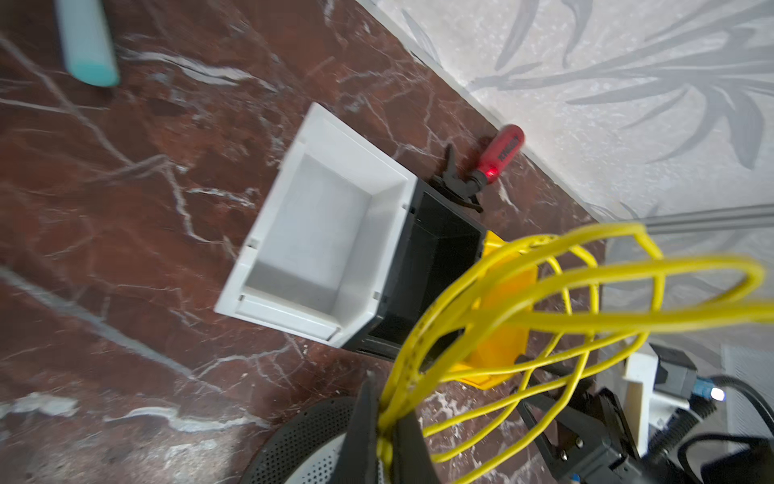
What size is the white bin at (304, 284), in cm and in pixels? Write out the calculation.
Physical size: about 18.3 cm
Edge pixels: (285, 331), (370, 143)
Size in pixels = sqrt((370 - 285)^2 + (331 - 143)^2) = 206 px
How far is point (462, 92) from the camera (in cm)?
46.8
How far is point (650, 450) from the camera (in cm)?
25.3
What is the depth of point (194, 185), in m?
0.250
